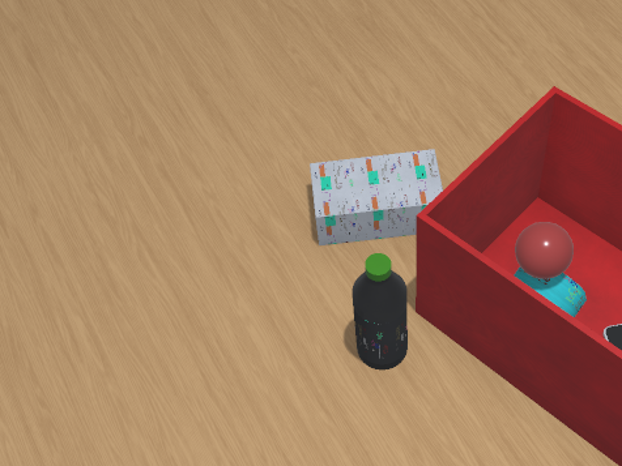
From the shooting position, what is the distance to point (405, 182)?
1.39 metres

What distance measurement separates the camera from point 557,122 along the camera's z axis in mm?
1292

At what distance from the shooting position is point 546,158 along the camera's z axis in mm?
1359

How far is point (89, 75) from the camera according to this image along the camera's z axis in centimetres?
164.3

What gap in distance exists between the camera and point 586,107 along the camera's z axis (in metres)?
1.24

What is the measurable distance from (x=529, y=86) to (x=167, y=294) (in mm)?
631

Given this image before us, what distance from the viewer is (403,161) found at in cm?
140.5

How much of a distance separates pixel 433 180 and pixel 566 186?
17.7 cm

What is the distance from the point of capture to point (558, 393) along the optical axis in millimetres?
1202

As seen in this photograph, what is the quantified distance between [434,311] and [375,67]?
472 millimetres

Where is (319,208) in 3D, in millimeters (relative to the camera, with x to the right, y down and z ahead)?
(11, -33, 1371)

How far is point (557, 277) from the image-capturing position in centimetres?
121.0

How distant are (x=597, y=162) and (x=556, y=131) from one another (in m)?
0.07

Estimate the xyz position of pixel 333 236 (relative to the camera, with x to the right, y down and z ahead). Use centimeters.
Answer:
(3.1, 0.5, 140.5)
